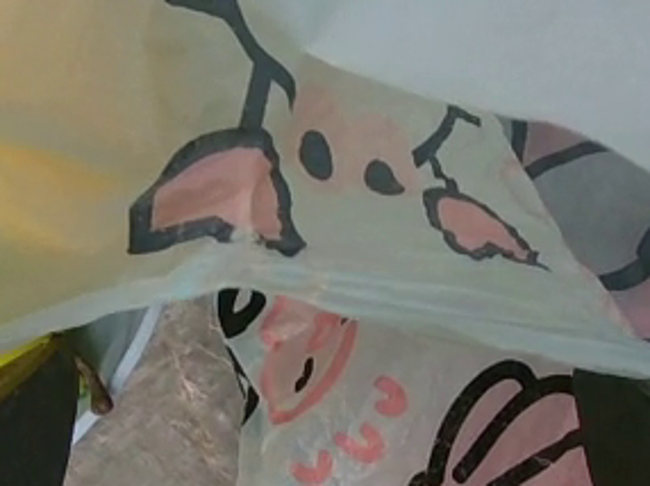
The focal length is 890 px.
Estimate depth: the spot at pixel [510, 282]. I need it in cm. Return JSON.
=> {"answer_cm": 14.3}
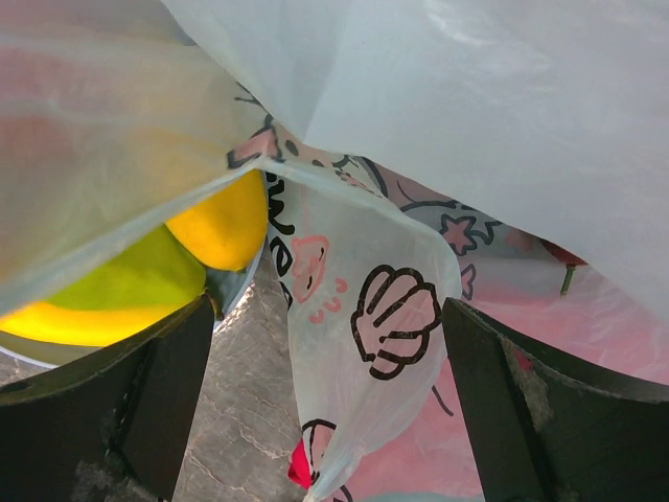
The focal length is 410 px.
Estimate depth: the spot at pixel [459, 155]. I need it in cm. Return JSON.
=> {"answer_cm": 16.7}
